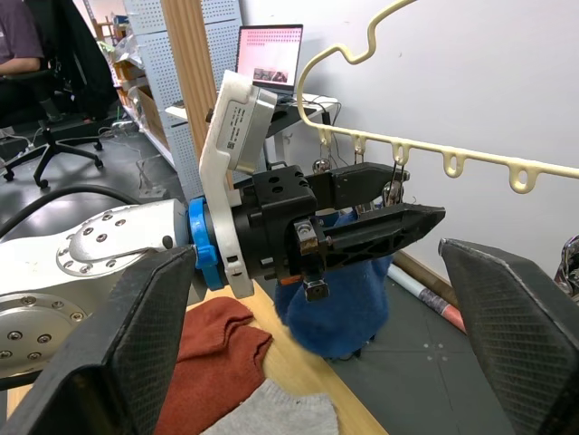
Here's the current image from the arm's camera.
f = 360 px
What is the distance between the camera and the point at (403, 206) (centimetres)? 19 centimetres.
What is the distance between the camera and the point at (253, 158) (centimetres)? 17 centimetres.
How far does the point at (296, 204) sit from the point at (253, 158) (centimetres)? 3 centimetres.
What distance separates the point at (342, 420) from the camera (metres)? 0.31 metres.
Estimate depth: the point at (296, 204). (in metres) 0.17 metres.
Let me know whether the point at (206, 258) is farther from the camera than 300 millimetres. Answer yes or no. No.
